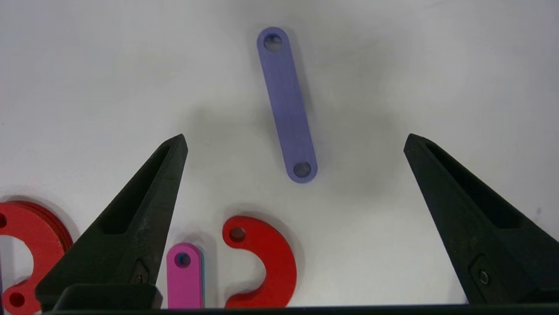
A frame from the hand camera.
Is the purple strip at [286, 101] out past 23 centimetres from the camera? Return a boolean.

False

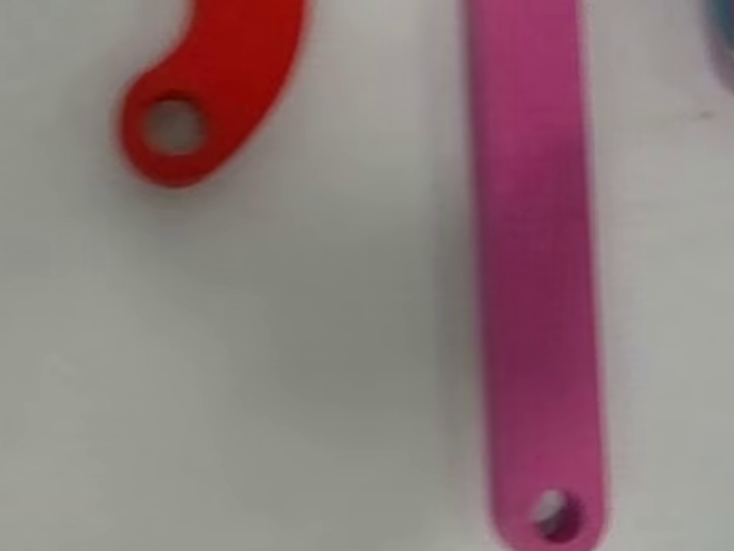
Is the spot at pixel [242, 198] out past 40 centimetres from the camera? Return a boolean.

False

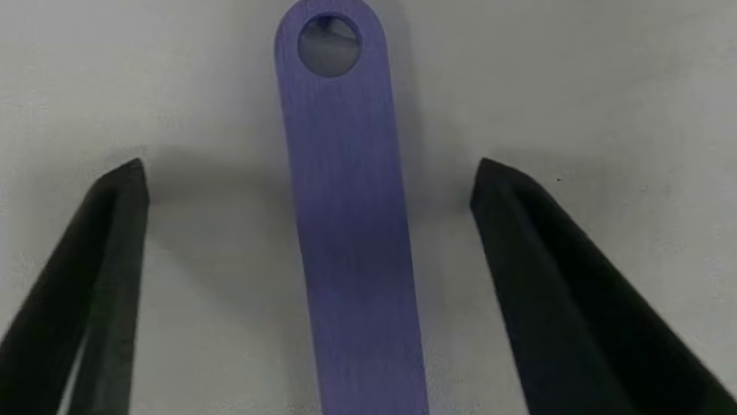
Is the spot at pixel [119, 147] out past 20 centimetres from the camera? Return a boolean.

False

